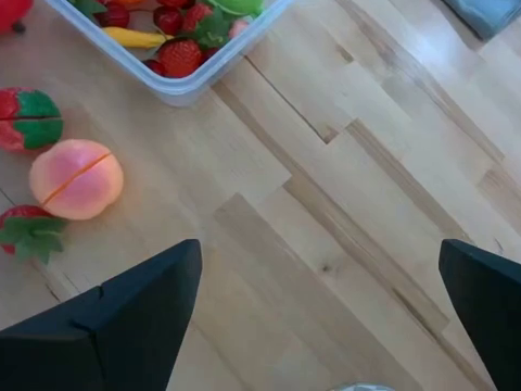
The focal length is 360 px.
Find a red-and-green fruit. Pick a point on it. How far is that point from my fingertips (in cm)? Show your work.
Where the fingertips would meet: at (331, 254), depth ≈ 10.9 cm
Red-and-green fruit: at (21, 114), depth ≈ 22.3 cm
Ahead = object depth − fingertip depth = 22.3 − 10.9 = 11.4 cm
Right of the fingertips ≈ -18.7 cm
Down from the fingertips ≈ -6.9 cm
Total distance = √(ahead² + right² + down²) = √(11.4² + (-18.7)² + (-6.9)²) = 23.0 cm
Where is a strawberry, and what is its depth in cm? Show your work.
Pixel: (28, 228)
Edges: (25, 259), (33, 207)
Apparent size = √((33 − 25)² + (259 − 207)²) = 53 px
Actual size ≈ 3.3 cm
Depth = focal length × actual size ÷ apparent size = 360 × 3.3 ÷ 53 = 22.4 cm
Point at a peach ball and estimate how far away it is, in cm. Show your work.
Pixel: (76, 174)
Edges: (53, 148), (100, 211)
Apparent size = √((100 − 53)² + (211 − 148)²) = 79 px
Actual size ≈ 4.9 cm
Depth = focal length × actual size ÷ apparent size = 360 × 4.9 ÷ 79 = 22.3 cm
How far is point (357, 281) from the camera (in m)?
0.293
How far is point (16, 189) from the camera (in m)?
0.246
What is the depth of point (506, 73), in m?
0.398
